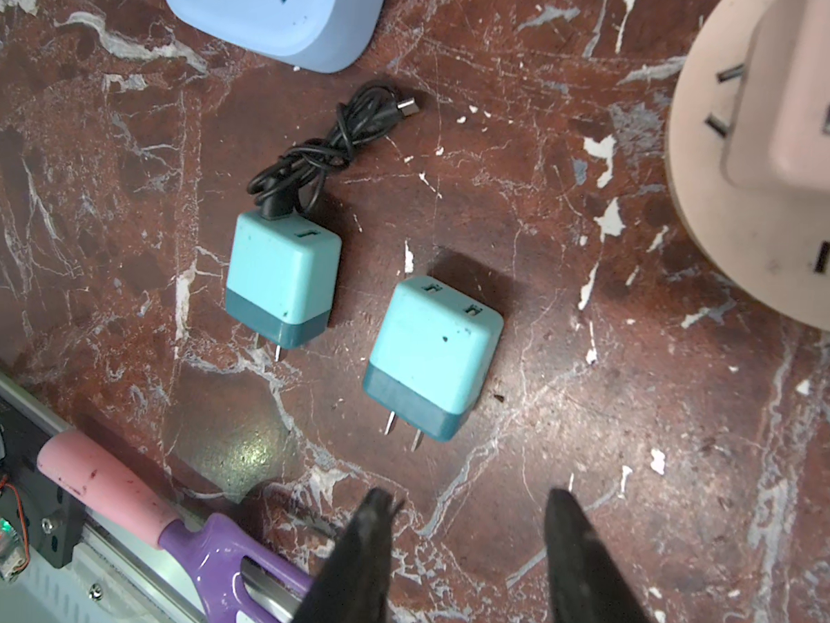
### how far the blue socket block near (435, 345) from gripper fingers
0.075 m

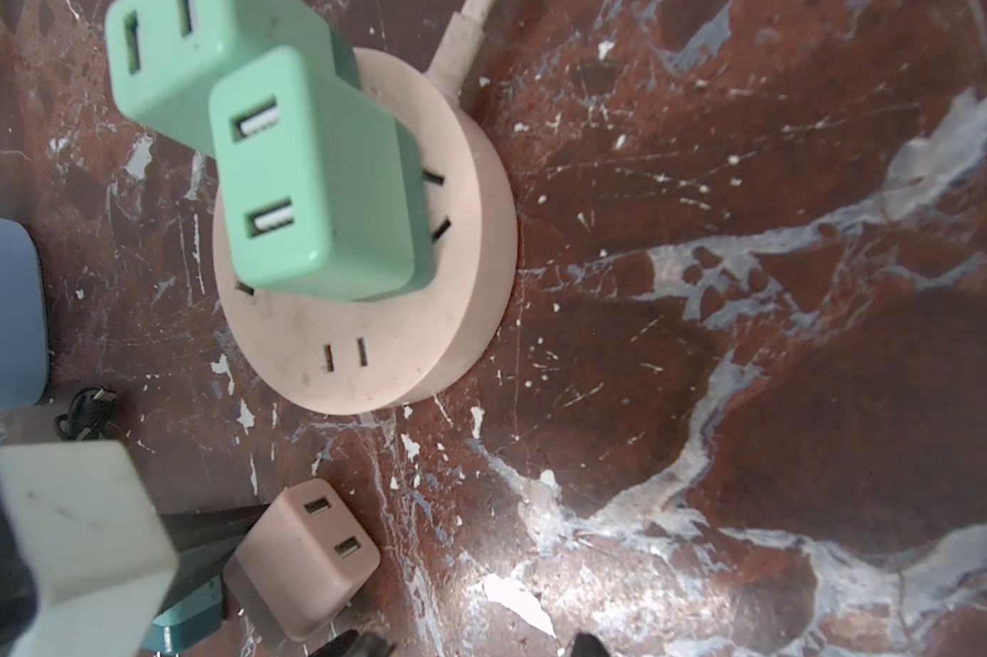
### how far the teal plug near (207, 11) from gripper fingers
0.131 m

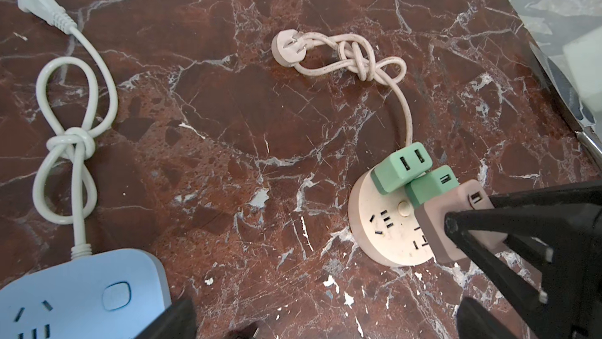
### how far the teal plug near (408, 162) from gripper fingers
0.176 m

